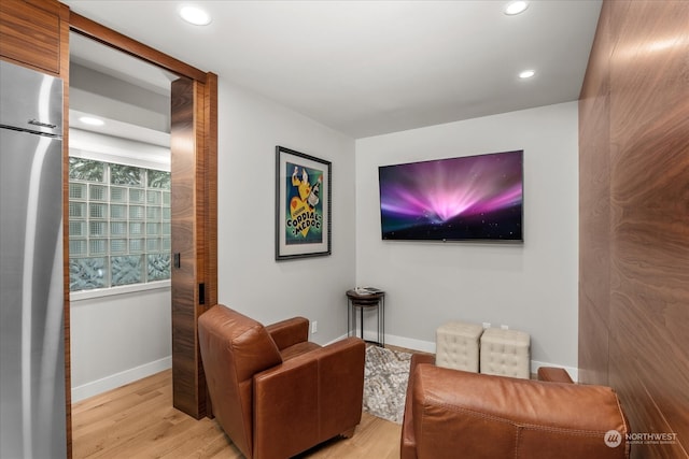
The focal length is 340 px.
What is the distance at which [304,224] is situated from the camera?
11.3ft

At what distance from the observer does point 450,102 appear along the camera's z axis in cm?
306

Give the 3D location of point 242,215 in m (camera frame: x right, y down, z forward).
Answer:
(-0.84, -0.12, 2.78)

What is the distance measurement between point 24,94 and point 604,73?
109 inches

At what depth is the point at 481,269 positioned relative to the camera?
347 centimetres

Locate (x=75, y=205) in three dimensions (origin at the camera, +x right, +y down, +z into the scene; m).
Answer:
(-2.19, -0.19, 2.75)

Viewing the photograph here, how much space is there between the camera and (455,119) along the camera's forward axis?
354 cm

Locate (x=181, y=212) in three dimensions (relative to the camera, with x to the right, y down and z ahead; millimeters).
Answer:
(-1219, -129, 2516)

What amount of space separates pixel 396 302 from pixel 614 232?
8.91 feet

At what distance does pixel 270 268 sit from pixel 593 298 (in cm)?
241

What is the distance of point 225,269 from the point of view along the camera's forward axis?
2.63 metres

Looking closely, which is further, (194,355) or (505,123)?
(505,123)

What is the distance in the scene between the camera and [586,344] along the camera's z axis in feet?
7.82

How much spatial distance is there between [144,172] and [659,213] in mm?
3614

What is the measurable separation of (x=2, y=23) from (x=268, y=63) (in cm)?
134

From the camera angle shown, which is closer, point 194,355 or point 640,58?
point 640,58

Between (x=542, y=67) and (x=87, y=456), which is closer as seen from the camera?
(x=87, y=456)

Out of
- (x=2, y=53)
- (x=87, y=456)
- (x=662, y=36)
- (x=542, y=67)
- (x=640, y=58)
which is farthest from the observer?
(x=542, y=67)

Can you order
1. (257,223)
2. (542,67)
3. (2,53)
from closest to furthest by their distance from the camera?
(2,53) → (542,67) → (257,223)

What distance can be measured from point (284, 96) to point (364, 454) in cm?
277

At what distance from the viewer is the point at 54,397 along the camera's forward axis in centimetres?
165

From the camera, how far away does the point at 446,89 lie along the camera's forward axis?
2.78 m

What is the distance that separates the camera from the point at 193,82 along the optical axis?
8.02 feet
